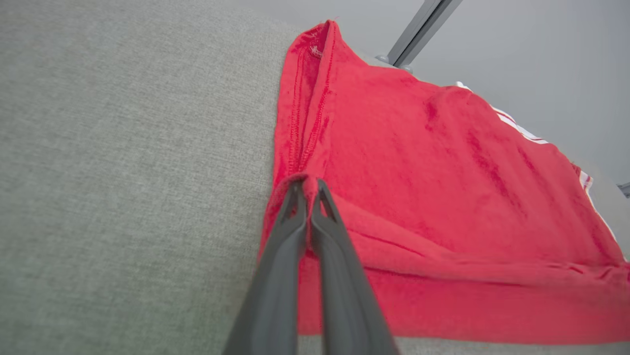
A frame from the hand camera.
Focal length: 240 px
estimated depth of the surface at <492, 159>	23.8 cm
the surface at <481, 284> camera distance	15.8 cm
range the surface at <481, 284> to the surface at <548, 280>	6.4 cm
viewer distance to the surface at <270, 77>	19.4 cm
depth to the surface at <110, 41>	16.1 cm
the surface at <547, 240> distance from lens	20.2 cm
the surface at <548, 280> camera distance	17.1 cm
the surface at <538, 248> distance to camera	19.4 cm
